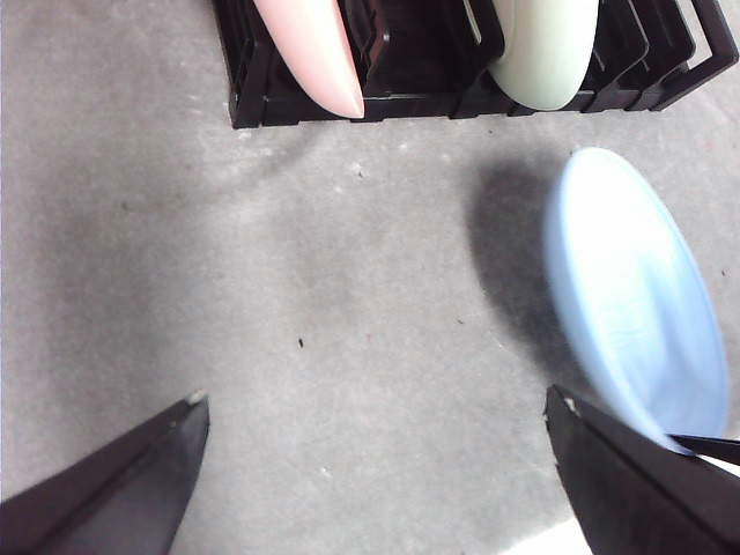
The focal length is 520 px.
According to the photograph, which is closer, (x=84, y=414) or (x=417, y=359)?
(x=84, y=414)

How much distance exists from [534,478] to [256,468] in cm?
18.2

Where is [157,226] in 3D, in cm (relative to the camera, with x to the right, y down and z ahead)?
(-12.5, -2.9, 29.8)

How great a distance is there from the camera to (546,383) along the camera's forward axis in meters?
0.369

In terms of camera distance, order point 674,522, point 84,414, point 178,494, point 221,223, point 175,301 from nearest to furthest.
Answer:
1. point 674,522
2. point 178,494
3. point 84,414
4. point 175,301
5. point 221,223

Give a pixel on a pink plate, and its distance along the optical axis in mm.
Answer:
[313, 52], 238 mm

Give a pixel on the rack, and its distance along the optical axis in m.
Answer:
(405,97), 0.363 m

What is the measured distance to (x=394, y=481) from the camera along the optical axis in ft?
1.019

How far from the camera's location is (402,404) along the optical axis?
32.5 centimetres

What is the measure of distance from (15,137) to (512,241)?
317 millimetres

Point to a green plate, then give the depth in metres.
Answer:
(544, 52), 0.293 metres

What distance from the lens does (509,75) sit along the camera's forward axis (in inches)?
13.44

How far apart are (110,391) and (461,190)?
26.0 centimetres

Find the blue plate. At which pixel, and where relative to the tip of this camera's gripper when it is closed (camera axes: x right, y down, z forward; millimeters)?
(630, 301), offset (187, -12, 270)

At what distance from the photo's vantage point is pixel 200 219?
0.308 m

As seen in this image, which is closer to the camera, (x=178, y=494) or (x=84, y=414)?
(x=178, y=494)

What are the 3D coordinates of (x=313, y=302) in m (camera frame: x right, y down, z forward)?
(-0.040, 0.015, 0.321)

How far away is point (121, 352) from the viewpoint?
27.4 cm

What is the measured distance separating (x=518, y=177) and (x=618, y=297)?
0.383 ft

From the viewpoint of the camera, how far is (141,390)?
0.896 ft

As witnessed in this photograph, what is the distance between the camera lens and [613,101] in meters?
0.456
